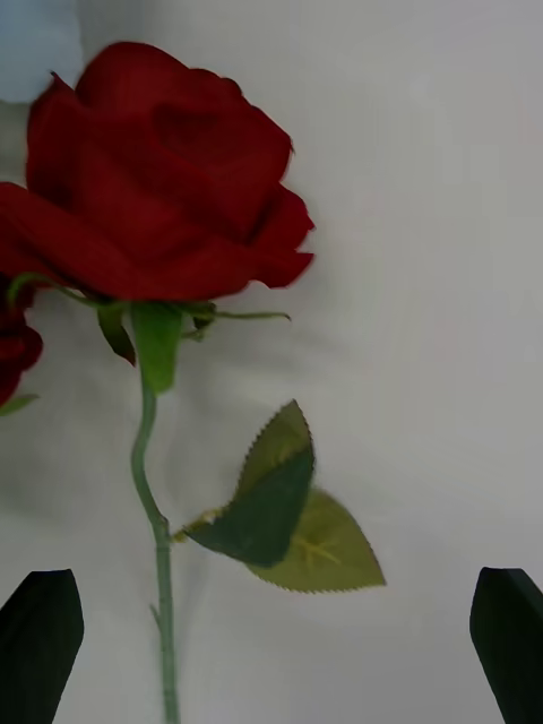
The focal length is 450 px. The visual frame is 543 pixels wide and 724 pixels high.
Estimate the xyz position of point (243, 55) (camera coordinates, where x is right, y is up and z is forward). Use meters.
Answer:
(-0.008, 0.110, 0.157)

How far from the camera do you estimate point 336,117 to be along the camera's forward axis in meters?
0.160

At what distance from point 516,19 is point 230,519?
7.54 inches

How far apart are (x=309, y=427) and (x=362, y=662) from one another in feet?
0.396

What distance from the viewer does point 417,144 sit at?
0.530 feet

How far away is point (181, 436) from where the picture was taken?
187 mm

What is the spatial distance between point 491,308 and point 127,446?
158 millimetres

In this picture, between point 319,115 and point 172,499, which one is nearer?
point 319,115

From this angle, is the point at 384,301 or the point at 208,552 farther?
the point at 208,552

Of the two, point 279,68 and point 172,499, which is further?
point 172,499

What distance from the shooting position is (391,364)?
0.179 metres

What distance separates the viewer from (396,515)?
0.192 metres

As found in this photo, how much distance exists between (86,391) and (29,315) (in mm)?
38

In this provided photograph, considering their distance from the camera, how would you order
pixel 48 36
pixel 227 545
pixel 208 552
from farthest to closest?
pixel 208 552 → pixel 48 36 → pixel 227 545

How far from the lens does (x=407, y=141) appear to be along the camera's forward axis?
161mm

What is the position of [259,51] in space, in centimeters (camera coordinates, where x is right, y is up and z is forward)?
(-0.2, 11.1, 15.7)

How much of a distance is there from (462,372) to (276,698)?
0.179m

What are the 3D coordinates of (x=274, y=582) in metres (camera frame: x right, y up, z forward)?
(0.004, -0.098, 0.199)

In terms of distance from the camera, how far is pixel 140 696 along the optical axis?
8.47 inches

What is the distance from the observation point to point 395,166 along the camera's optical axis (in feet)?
0.536

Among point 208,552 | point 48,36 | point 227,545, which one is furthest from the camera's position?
point 208,552

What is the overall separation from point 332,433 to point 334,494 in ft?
0.091

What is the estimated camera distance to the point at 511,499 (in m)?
0.189
